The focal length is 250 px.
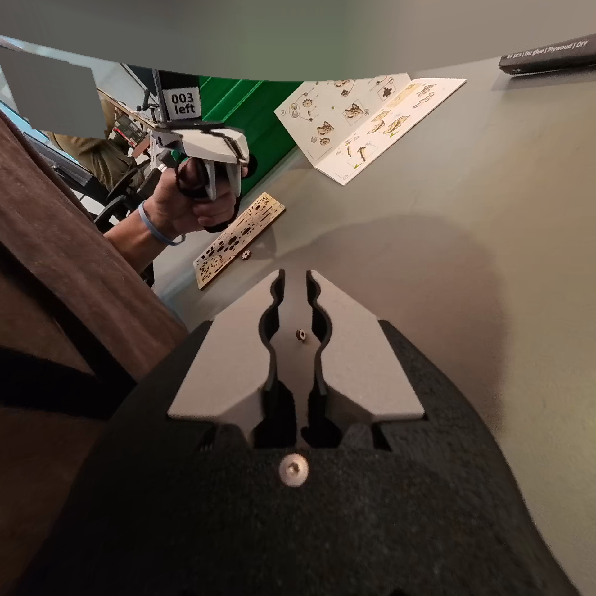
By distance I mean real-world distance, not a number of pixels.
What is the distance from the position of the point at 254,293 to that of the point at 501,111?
0.277 metres

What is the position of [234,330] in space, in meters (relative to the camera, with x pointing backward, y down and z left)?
(-0.090, 0.012, 0.023)

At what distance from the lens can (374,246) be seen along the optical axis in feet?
0.718

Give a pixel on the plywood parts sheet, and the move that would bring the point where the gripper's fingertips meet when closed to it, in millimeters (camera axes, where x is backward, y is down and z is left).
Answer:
(238, 237), offset (-218, -75, 87)

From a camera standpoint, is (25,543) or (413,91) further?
(413,91)

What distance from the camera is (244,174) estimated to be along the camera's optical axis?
0.286 m

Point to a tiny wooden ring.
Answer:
(301, 335)

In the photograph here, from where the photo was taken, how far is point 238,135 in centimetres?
24.0

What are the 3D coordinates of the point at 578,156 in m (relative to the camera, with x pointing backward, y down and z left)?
(-0.162, -0.092, -0.182)

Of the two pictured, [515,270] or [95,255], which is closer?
[515,270]

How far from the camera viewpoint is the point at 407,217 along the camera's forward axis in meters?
0.216

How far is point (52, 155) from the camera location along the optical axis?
1430mm

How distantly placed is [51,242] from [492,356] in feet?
1.019

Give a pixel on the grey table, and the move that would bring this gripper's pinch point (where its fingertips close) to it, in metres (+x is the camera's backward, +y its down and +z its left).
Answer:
[451, 258], offset (-0.023, -0.013, -0.108)

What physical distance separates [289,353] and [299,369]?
18 millimetres

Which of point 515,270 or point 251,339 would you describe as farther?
point 515,270

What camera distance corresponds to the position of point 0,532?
114 mm

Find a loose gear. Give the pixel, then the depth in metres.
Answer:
(246, 255), 0.327 metres

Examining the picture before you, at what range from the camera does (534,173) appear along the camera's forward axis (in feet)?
0.567

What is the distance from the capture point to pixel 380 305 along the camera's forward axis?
18.6 centimetres

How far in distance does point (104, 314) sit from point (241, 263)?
161 mm
